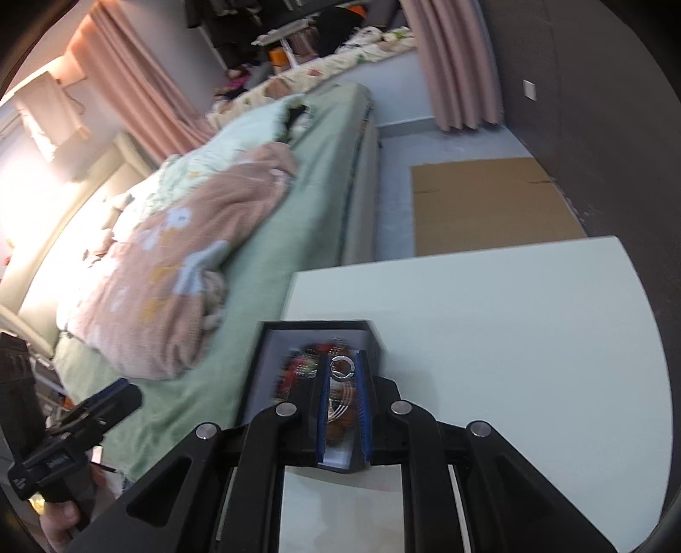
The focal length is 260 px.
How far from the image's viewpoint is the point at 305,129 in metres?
0.748

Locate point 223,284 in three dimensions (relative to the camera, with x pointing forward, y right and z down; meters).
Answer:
(0.384, -0.184, -0.010)

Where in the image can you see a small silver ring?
[341, 366]

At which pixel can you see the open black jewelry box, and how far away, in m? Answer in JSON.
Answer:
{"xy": [272, 336], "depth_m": 0.243}

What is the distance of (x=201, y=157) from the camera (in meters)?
0.803

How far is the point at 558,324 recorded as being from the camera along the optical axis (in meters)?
0.183

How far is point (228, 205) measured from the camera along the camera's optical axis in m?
0.478

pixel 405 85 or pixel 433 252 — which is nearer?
pixel 433 252

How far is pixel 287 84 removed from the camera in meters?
1.258

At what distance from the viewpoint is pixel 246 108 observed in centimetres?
141.2

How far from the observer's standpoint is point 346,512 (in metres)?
0.163

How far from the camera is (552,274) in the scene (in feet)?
0.691

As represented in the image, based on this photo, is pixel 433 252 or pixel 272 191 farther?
pixel 433 252

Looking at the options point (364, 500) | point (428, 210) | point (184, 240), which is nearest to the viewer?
point (364, 500)

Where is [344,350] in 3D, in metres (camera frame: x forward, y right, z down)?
(0.239, 0.003, 0.055)

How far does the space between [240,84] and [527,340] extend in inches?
102.03

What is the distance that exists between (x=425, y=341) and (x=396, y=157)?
4.522ft

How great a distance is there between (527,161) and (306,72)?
53.63 inches

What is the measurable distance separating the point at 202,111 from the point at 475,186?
2.042 metres
